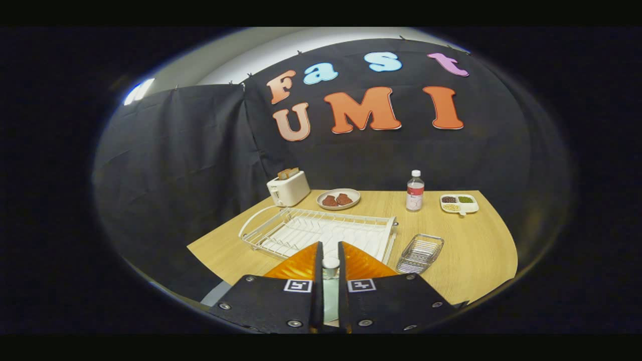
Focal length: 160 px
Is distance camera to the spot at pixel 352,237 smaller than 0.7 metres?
Yes.
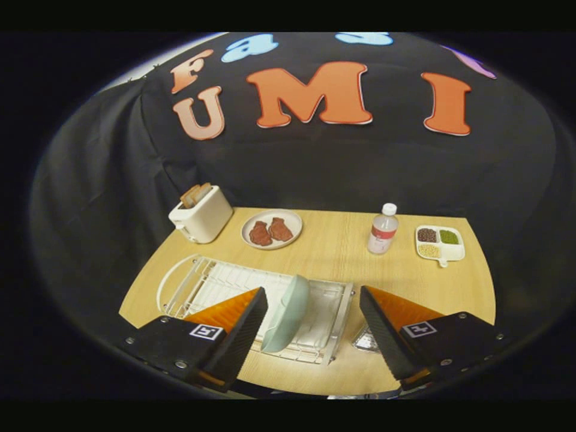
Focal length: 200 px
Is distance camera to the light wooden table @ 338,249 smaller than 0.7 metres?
Yes.
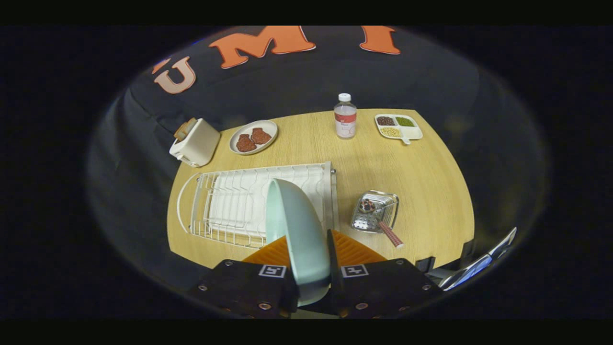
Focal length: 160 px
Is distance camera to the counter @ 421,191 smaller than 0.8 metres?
Yes.
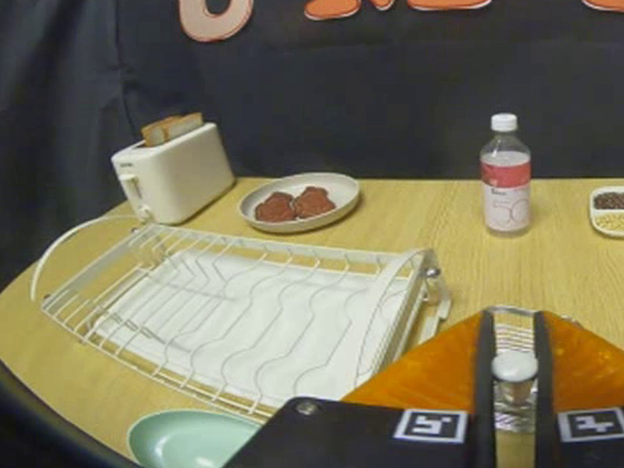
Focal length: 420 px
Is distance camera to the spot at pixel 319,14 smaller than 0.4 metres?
No.
